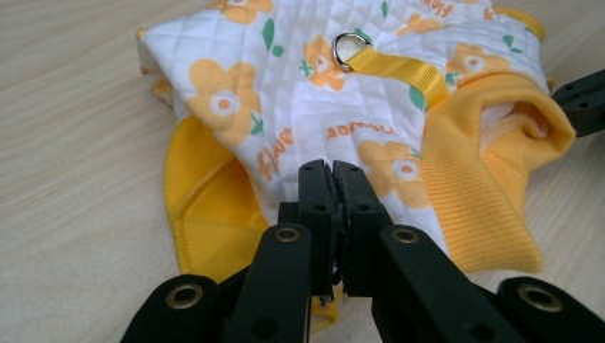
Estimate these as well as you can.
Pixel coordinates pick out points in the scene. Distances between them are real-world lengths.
| Euclidean the spot at pixel (204, 82)–the spot at pixel (461, 213) | 9.3 centimeters |
| the spot at pixel (39, 292) range from camera | 10.2 centimeters |
| the spot at pixel (405, 126) camera distance | 12.4 centimeters |
| the spot at pixel (140, 143) distance from the spot at pixel (350, 185) | 10.0 centimeters |
| nearer to lens (the spot at pixel (204, 82) / the spot at pixel (97, 43)) | The spot at pixel (204, 82) |
